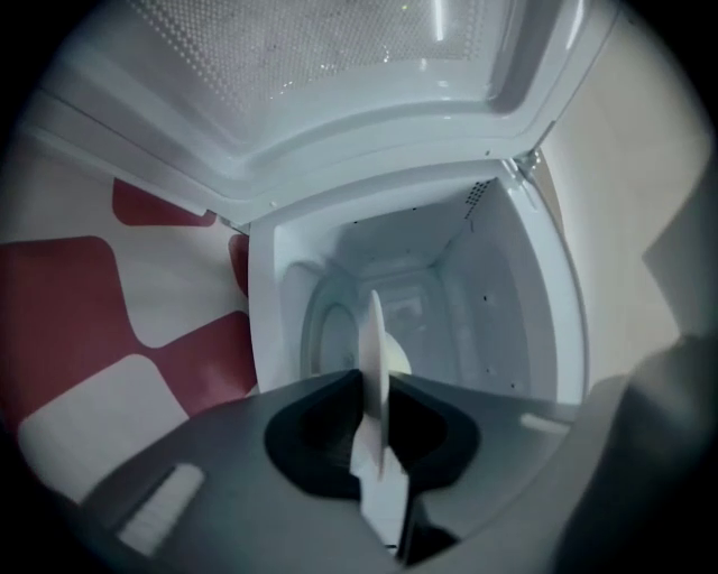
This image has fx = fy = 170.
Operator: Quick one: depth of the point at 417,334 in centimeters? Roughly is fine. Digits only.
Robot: 34
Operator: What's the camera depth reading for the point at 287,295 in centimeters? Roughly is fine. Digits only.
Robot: 12
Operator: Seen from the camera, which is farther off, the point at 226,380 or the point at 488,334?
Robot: point at 488,334
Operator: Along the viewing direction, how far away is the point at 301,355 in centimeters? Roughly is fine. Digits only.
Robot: 12
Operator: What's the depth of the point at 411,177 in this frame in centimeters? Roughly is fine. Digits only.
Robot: 10
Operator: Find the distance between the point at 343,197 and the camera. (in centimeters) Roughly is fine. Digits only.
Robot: 11
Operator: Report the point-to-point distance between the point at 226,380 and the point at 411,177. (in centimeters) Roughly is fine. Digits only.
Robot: 19
